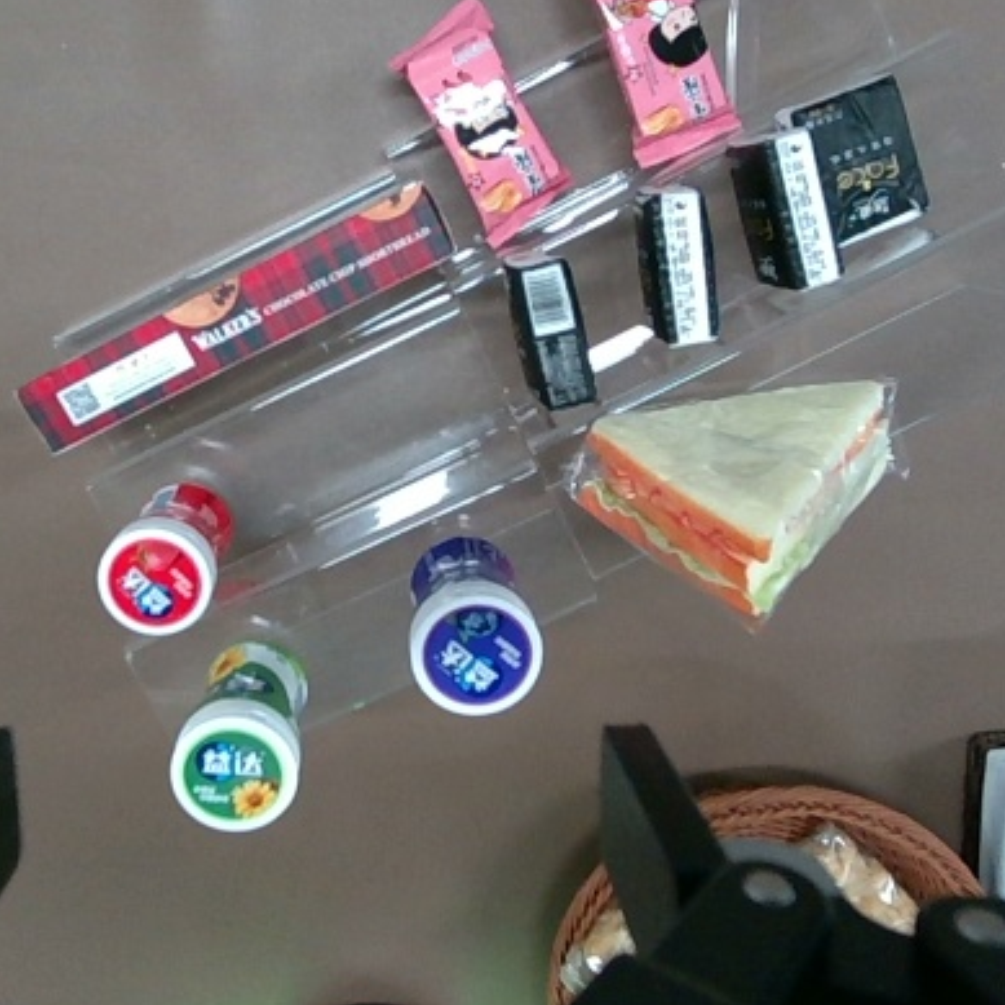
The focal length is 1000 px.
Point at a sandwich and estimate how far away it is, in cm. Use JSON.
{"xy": [735, 489], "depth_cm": 39.9}
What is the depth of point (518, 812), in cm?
67.6
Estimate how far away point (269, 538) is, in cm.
63.5
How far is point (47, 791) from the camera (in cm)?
67.9
